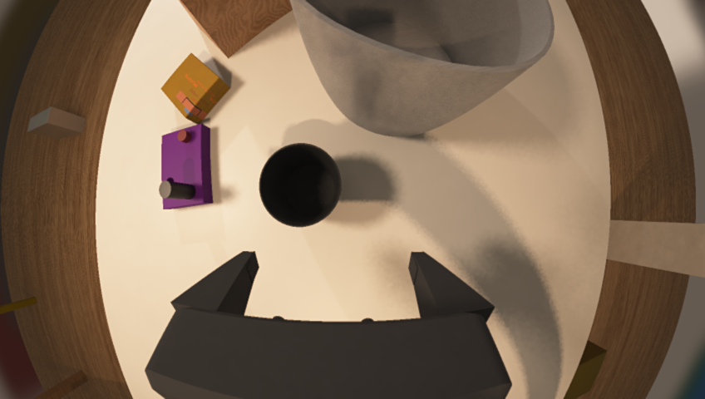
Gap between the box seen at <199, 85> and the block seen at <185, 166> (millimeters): 7
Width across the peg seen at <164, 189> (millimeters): 17
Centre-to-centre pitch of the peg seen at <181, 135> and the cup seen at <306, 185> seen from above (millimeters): 157
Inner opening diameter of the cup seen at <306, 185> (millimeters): 66
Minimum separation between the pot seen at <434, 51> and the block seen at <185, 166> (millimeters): 142
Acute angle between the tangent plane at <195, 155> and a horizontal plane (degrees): 0
